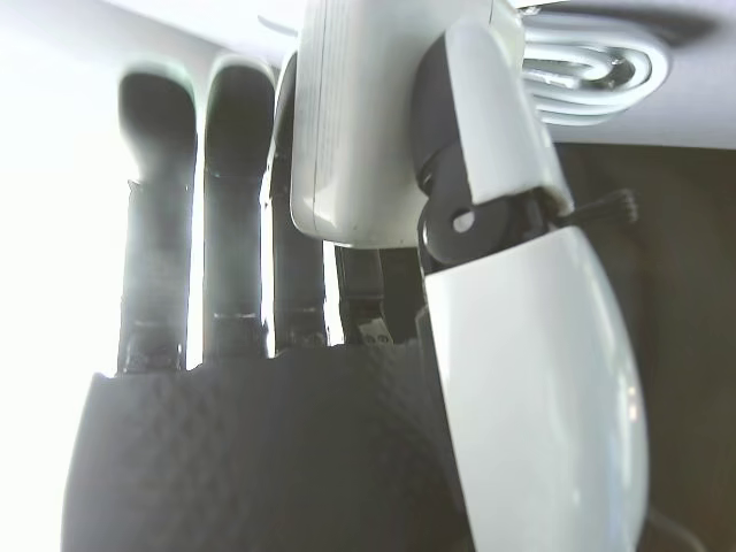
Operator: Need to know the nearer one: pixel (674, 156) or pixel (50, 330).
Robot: pixel (50, 330)
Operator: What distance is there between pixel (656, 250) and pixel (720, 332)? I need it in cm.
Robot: 14.9
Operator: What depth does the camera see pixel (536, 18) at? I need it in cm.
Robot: 19.1
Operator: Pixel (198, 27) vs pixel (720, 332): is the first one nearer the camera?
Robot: yes
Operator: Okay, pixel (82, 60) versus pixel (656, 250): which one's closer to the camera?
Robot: pixel (82, 60)
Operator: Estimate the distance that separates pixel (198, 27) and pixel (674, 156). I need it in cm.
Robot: 61.8
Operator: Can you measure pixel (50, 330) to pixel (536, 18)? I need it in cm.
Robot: 42.2
